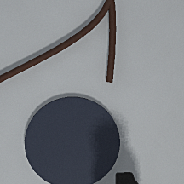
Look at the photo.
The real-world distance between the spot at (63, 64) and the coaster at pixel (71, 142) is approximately eight centimetres.
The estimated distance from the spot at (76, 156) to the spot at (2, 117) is eight centimetres.
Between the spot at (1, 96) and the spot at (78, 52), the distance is eight centimetres.
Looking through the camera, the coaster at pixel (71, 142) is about thirty-two centimetres away.
